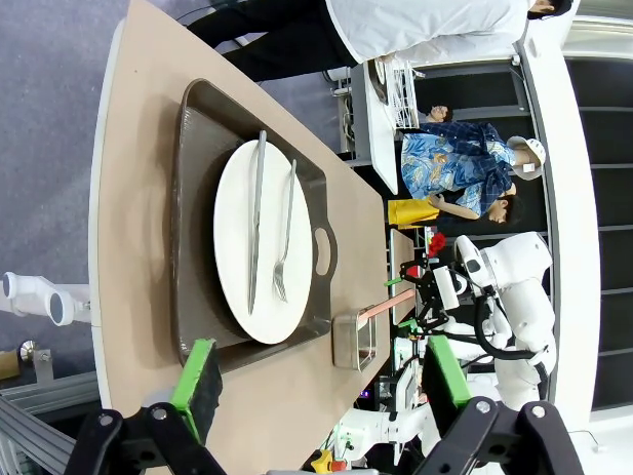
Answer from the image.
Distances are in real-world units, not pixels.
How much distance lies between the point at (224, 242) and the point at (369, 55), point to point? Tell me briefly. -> Best guess: 1.090 m.
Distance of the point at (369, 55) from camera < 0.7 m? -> no
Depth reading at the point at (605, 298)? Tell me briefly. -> Around 3.529 m.
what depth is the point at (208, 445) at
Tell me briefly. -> Depth: 0.341 m.
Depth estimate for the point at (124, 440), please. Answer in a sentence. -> The camera is 0.086 m from the point at (124, 440).
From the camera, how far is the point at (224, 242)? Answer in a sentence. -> It's roughly 0.376 m from the lens.
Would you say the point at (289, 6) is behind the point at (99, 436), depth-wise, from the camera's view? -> yes
